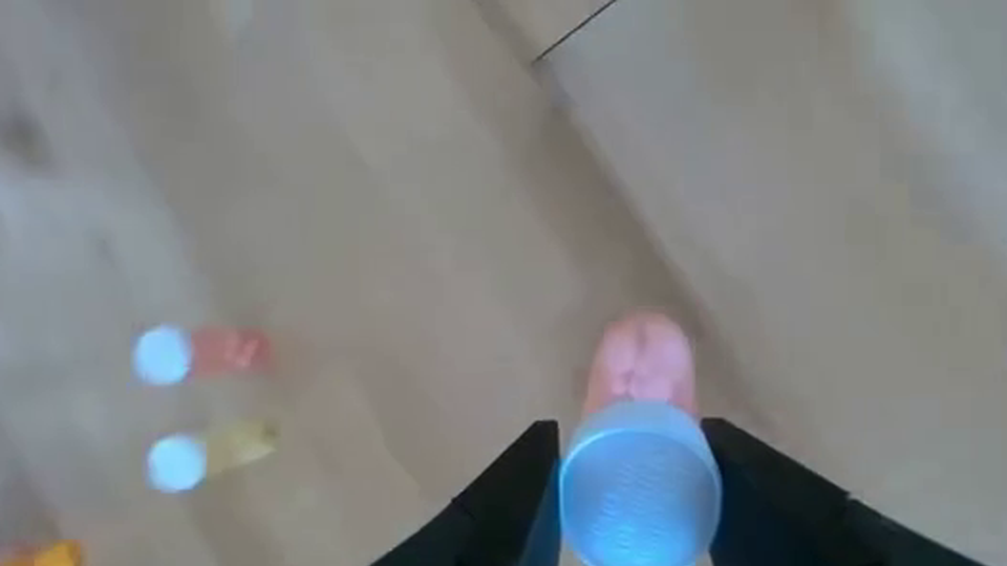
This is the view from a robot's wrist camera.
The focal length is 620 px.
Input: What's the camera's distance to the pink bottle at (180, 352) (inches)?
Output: Roughly 11.5 inches
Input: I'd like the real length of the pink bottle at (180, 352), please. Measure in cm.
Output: Roughly 6.6 centimetres
